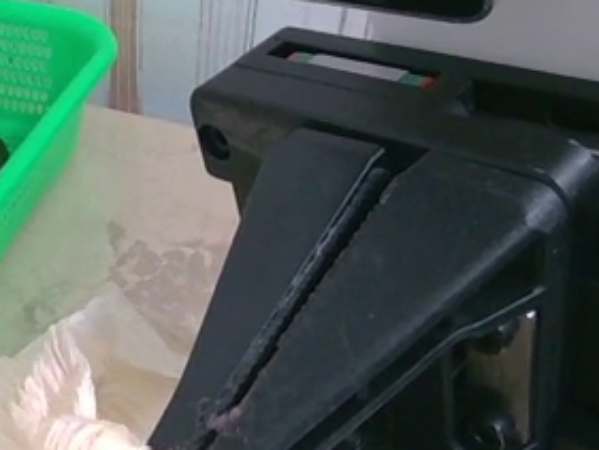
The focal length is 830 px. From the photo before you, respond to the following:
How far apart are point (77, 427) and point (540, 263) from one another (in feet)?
0.207

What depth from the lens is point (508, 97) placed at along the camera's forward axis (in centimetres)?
13.5

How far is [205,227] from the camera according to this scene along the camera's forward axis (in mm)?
614

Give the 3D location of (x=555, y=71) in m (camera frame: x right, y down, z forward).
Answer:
(0.038, -0.023, 0.135)

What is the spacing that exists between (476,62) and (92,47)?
534 millimetres

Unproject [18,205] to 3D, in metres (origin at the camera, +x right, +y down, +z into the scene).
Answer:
(-0.188, -0.014, 0.539)

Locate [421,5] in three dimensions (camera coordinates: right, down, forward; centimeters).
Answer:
(1.5, -2.7, 11.1)

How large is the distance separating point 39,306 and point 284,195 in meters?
0.434

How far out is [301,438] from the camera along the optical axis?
0.106 meters

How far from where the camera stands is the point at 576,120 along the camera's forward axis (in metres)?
0.130

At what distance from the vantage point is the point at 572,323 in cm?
12.9

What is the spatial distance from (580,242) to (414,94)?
0.033m

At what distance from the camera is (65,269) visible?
1.823 ft

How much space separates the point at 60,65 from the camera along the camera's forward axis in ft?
2.136

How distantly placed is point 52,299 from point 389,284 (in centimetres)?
45.6

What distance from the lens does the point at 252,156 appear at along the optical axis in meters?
0.149

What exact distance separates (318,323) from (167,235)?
0.497 m

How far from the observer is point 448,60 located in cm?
14.2

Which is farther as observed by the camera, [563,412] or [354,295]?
[563,412]

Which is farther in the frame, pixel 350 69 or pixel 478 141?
pixel 350 69

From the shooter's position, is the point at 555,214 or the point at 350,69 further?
the point at 350,69
